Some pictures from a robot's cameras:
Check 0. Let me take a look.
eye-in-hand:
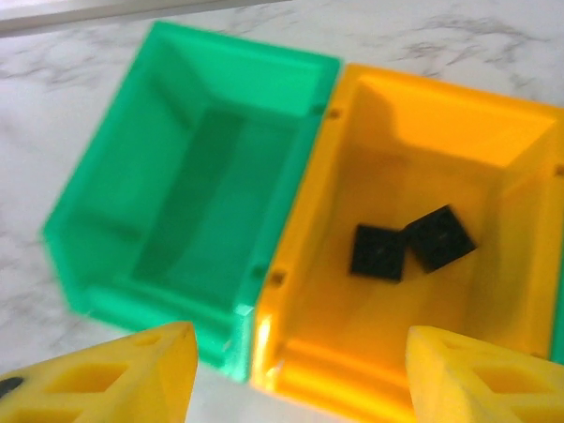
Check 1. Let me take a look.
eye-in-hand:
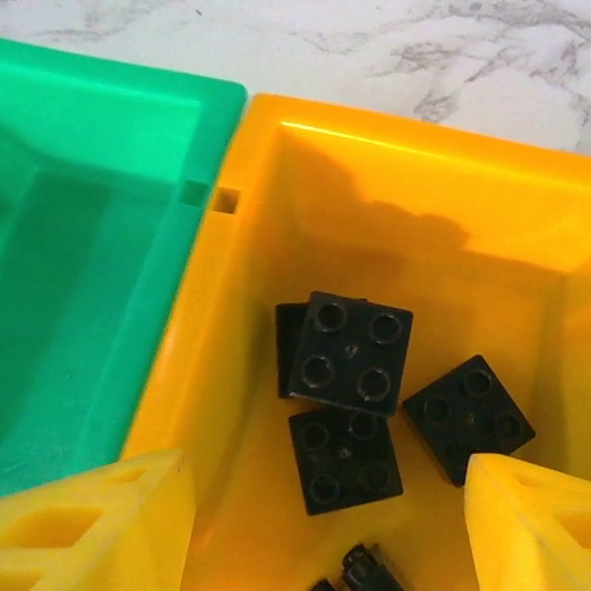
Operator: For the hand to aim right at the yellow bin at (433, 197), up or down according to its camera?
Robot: up
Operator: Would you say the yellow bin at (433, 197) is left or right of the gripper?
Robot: right
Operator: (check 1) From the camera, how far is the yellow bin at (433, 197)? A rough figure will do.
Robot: around 0.15 m
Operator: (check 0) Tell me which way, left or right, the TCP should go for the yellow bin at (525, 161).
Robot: right
